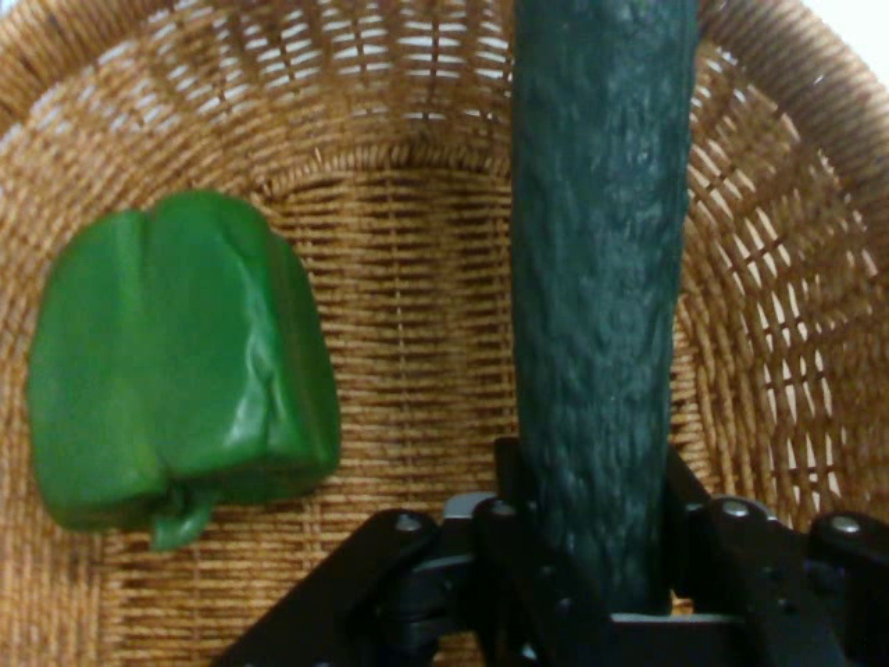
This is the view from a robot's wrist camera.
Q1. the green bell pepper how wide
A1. about 2.9 inches

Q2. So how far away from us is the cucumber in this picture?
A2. about 5.5 inches

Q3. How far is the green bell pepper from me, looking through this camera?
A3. about 7.4 inches

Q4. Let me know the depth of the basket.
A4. about 10.1 inches

